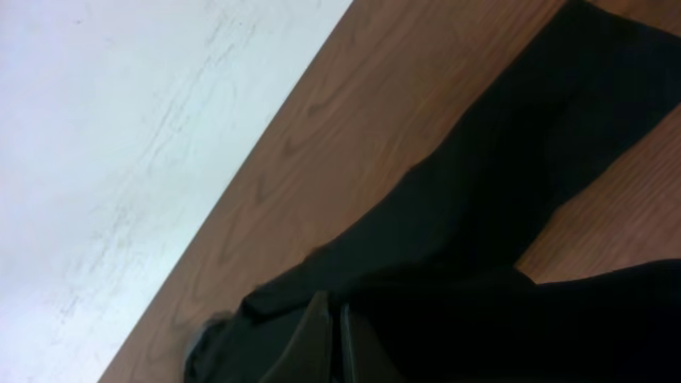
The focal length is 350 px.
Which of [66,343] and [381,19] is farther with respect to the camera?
[66,343]

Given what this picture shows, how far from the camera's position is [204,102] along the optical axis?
0.521 metres

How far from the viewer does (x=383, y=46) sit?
0.463 m

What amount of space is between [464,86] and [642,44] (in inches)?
5.72

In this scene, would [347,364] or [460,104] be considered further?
[460,104]

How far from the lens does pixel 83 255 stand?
595mm

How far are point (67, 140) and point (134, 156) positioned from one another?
84 mm

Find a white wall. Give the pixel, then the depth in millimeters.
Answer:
(129, 127), 491 millimeters

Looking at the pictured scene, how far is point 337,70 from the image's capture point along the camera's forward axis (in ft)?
1.680

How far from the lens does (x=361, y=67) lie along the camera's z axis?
48.2 cm

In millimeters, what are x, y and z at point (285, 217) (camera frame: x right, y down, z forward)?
(-77, 41, 519)

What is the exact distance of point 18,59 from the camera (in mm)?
386

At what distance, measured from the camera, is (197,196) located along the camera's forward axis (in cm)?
62.8

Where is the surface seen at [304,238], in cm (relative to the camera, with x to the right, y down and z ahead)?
(-4.5, 6.8, 48.4)

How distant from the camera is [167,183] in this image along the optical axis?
0.581 meters

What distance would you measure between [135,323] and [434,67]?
2.685 ft

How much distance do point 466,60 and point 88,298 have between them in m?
0.773

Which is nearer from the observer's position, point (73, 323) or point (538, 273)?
point (538, 273)

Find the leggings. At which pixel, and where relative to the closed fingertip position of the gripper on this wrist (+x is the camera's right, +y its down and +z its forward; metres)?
(500, 192), offset (0.151, -0.033, 0.224)
